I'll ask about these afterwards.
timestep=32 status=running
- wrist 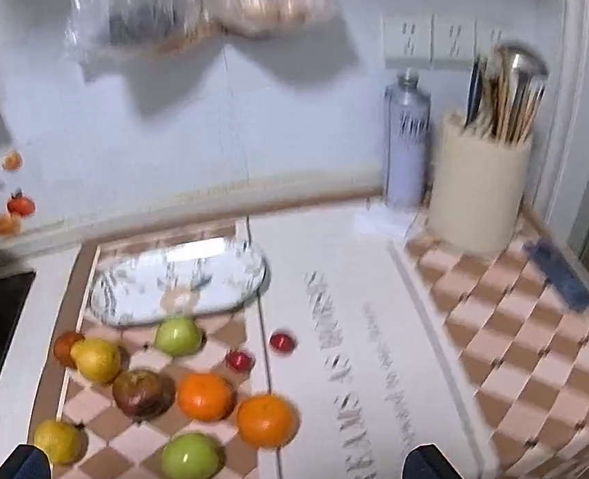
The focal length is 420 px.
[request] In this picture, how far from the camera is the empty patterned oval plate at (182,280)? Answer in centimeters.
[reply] 64.9 centimeters
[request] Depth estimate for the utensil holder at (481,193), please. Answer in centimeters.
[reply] 59.6 centimeters
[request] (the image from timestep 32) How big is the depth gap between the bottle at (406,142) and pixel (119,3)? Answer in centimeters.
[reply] 23.7 centimeters
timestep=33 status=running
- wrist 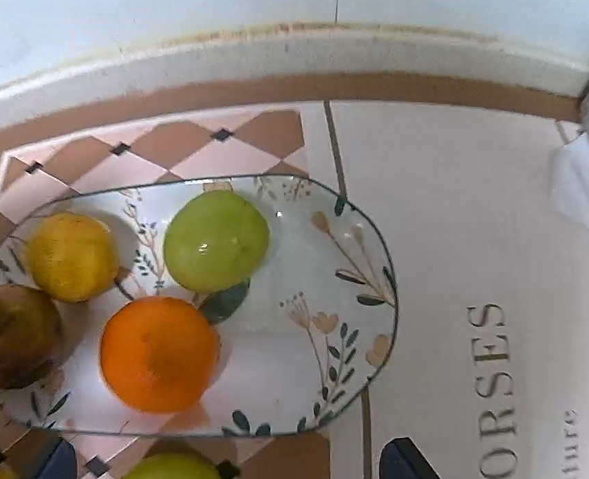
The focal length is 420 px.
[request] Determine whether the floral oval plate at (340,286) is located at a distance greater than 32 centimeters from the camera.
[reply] no
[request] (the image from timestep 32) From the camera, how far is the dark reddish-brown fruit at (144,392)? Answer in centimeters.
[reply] 43.9 centimeters
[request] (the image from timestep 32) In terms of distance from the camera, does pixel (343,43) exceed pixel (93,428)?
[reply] yes
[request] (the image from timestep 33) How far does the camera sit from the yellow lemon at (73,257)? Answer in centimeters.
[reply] 21.6 centimeters
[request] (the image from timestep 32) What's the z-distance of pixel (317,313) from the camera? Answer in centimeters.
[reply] 58.8 centimeters
